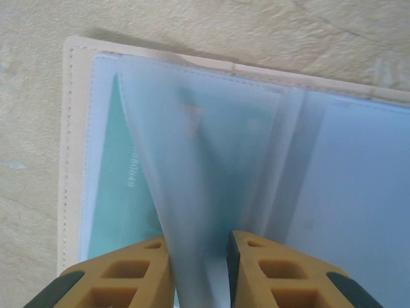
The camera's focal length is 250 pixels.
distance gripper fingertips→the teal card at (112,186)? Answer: about 43 millimeters
